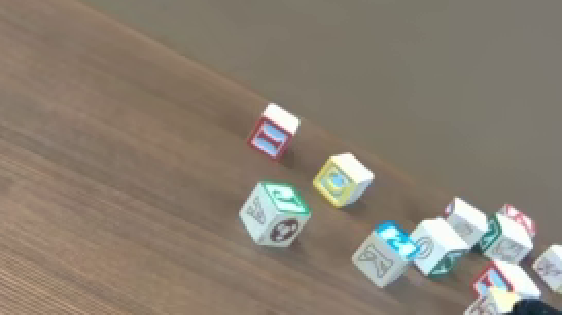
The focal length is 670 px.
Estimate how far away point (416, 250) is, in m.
0.468
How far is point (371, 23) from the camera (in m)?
0.597
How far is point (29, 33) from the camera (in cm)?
53.0
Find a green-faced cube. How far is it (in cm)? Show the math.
Pixel: (276, 215)
Edge pixels: (255, 243), (293, 186)
Size in the image = √((293 - 255)² + (243 - 186)²) = 69 px
True size ≈ 4.6 cm
Distance from the camera = focal length × true size / size in the image = 670 × 4.6 / 69 = 44.7 cm
